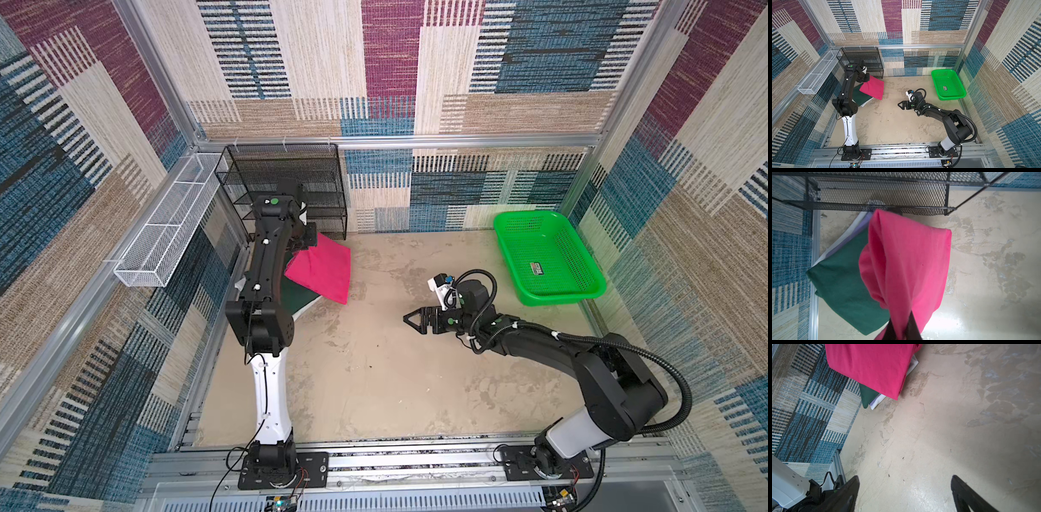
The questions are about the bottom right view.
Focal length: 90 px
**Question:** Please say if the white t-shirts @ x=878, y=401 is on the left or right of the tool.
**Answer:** left

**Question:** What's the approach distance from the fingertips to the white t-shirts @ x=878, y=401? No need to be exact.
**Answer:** 0.35 meters

